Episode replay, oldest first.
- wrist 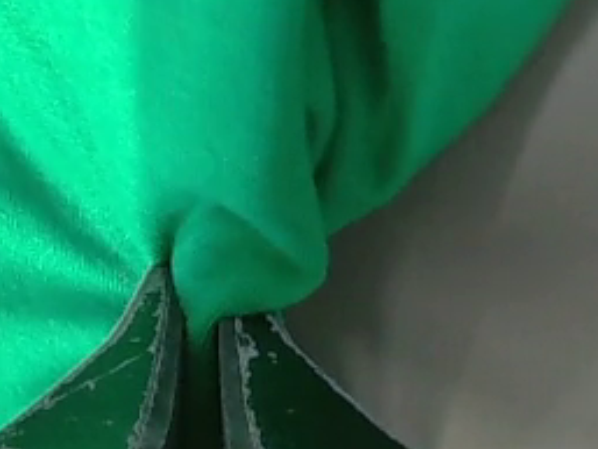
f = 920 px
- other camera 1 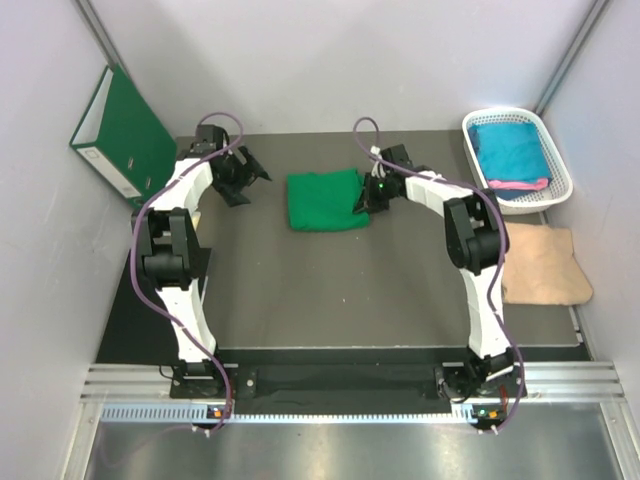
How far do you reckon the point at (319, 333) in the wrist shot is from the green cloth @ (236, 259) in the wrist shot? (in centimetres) around 3.2 centimetres
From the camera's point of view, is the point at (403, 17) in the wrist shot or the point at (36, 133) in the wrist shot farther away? the point at (36, 133) in the wrist shot
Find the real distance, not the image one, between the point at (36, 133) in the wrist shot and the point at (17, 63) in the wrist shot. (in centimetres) around 1.2 centimetres
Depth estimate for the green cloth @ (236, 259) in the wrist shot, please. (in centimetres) around 12.6 centimetres
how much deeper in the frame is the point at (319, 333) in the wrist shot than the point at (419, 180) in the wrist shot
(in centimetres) around 2.2 centimetres
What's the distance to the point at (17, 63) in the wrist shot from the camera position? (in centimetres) around 14.1 centimetres
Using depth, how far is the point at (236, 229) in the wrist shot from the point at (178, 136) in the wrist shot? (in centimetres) around 1.5 centimetres
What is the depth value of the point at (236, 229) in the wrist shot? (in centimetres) around 12.7 centimetres
